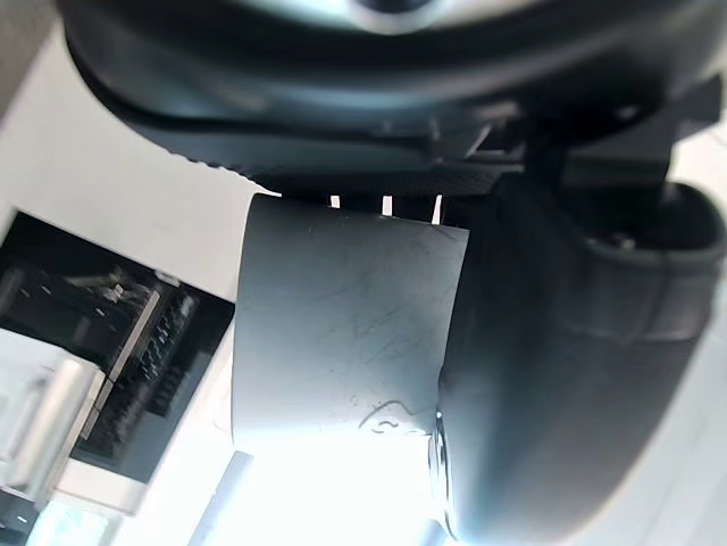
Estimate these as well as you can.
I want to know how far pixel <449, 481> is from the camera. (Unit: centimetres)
7.2 cm

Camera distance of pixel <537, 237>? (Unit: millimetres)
44 mm

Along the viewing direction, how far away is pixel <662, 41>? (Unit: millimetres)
36 mm

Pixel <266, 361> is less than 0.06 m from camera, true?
Nope

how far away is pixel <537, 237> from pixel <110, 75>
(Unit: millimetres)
60 mm

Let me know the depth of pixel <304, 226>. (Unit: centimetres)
8.6 cm

